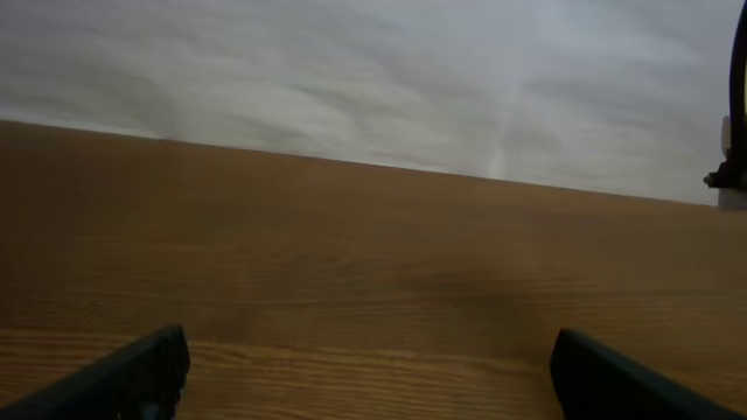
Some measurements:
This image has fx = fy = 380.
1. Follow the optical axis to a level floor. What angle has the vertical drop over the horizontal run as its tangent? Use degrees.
30°
